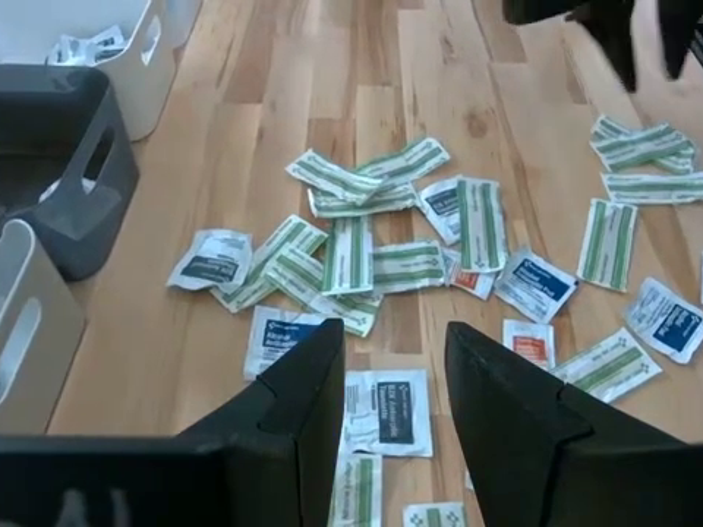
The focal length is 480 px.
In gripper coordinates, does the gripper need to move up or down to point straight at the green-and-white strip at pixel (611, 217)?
For pointing at the green-and-white strip at pixel (611, 217), the required vertical shift in the gripper's own frame is down.

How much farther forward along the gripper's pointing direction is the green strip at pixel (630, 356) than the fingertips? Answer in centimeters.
17.2 cm forward.

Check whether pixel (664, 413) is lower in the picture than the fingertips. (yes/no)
Yes.

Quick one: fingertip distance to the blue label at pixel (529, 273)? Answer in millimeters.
The blue label at pixel (529, 273) is 257 mm away.

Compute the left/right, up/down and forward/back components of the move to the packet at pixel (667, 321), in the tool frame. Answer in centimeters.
The hand-frame displacement from the fingertips to the packet at pixel (667, 321) is 19.9 cm right, 8.9 cm down and 19.3 cm forward.

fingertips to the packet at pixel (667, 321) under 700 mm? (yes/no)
yes

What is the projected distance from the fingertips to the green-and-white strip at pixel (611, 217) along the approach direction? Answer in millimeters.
About 267 mm along the axis.

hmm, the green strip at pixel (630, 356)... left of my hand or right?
Should be right.

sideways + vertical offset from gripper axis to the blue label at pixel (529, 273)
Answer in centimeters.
To line the gripper up with the blue label at pixel (529, 273) in its own frame, it should move 11.1 cm right and 6.5 cm down.

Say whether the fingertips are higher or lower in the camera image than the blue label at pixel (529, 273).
The fingertips are lower in the camera image.

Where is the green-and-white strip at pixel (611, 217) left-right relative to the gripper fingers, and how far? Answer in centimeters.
18.8 cm right, approximately.

